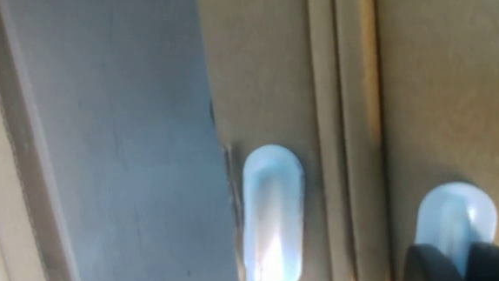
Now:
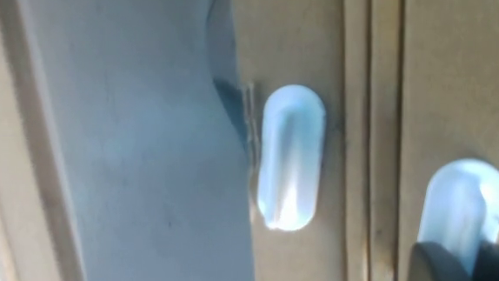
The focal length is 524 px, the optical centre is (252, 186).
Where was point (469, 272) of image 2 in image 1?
on the gripper
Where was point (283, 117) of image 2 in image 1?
[252, 180]
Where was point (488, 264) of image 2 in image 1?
on the gripper
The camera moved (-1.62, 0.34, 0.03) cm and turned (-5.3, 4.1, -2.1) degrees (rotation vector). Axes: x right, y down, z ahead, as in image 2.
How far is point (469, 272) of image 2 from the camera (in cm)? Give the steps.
Match in image 1: it moves with the camera, so can't triangulate
Depth by eye: about 10.7 cm
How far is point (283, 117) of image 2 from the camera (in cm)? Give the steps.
Match in image 1: (252, 180)
Lens distortion: small
Without the rotation = (252, 180) rotated by (5.3, -4.1, 2.1) degrees = (215, 131)
Shift in x = 215 - 283 = -68 px
Pixels from centre = 215 - 252 = -37 px
Depth = (focal length * move right - pixels from centre * move ahead) / shift = (524 * (-1.62) - (-37) * 0.03) / (-68) = (-848.88 - (-1.11)) / (-68) = -847.77 / (-68) = 12.5 cm
